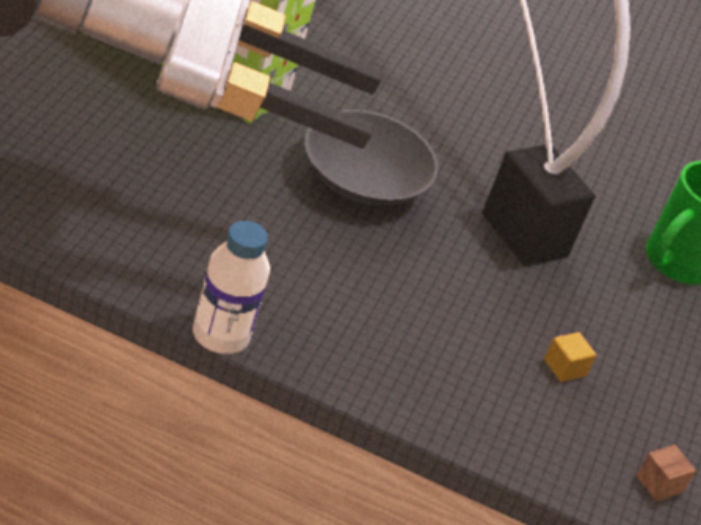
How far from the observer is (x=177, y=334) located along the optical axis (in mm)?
1340

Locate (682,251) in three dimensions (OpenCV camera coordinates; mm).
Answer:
(303, -10, 1525)

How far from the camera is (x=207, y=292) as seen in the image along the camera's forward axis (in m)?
1.307

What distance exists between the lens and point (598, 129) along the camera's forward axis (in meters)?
1.455

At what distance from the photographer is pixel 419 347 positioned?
1398 mm

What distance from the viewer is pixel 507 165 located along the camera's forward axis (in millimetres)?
1498

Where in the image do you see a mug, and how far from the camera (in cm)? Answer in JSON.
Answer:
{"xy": [697, 224], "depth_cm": 150.3}

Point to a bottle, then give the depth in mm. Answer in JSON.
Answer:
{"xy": [232, 290], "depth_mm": 1291}

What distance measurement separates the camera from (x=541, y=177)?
147.8 cm

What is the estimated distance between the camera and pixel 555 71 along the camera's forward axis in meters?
1.754

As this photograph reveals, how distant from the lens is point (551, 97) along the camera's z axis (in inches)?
67.53

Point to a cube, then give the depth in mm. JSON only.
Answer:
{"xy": [570, 356], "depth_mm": 1392}

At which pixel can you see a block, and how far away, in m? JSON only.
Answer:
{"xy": [665, 472], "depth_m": 1.319}

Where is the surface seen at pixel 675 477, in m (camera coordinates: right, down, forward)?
(0.256, 0.170, 1.318)
